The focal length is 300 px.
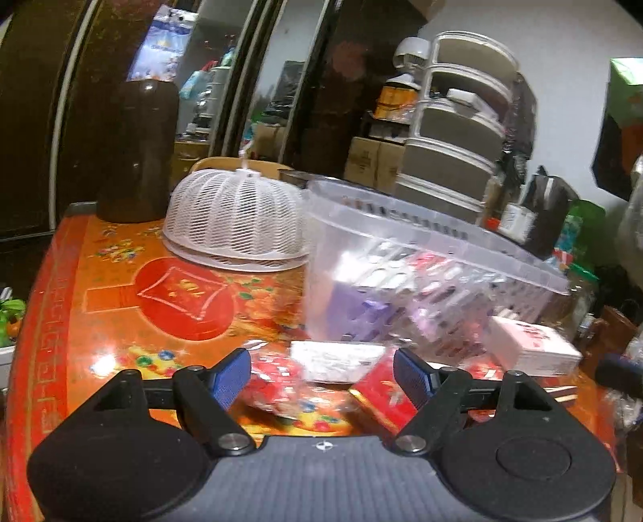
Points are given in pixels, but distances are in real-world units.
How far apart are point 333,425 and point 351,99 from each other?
1.443 meters

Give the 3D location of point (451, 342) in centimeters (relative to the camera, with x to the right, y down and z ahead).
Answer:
(12.4, 5.5, 26.1)

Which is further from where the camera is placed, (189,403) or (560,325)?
(560,325)

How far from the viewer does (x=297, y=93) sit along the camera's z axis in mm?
1074

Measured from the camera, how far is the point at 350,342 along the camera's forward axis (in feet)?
0.759

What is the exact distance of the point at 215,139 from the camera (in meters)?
0.975

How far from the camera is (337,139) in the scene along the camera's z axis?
51.69 inches

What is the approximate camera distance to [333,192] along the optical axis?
1.154 feet

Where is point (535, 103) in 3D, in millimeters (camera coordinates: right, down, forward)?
(921, -778, 850)

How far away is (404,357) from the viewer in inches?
5.28

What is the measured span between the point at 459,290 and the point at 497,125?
0.563m

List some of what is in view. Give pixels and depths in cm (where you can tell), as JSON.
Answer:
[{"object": "clear plastic basket", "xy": [422, 257]}, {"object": "white pack", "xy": [334, 357], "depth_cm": 22.5}, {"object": "pink-white tissue pack", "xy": [531, 345], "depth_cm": 16.0}, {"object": "white mesh food cover", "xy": [237, 221]}, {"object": "dark flask", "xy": [137, 149], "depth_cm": 38.2}]

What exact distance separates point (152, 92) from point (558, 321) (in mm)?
736

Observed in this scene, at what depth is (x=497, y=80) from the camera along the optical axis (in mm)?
474

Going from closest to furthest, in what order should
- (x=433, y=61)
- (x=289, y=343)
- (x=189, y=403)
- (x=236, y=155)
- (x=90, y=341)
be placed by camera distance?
(x=189, y=403), (x=90, y=341), (x=289, y=343), (x=433, y=61), (x=236, y=155)

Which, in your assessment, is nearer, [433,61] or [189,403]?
[189,403]

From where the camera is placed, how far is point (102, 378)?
164 mm

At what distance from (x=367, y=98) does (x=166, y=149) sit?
1204 millimetres
